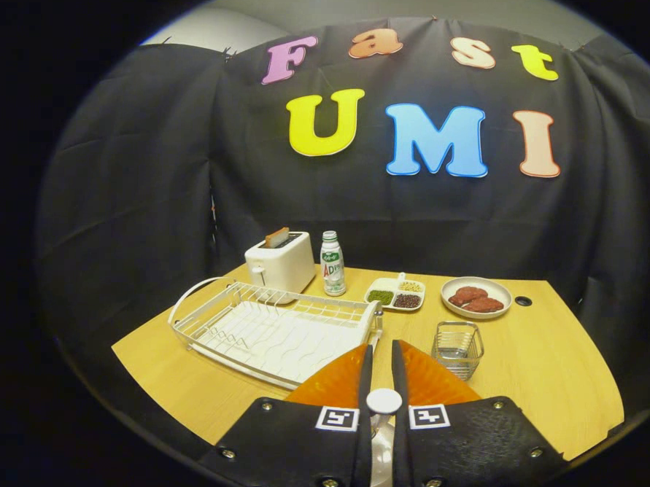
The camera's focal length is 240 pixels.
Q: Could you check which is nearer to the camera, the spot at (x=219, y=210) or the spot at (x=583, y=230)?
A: The spot at (x=583, y=230)
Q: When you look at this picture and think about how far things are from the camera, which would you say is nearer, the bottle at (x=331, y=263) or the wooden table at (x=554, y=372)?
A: The wooden table
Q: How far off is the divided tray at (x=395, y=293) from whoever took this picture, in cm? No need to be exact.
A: Roughly 62 centimetres
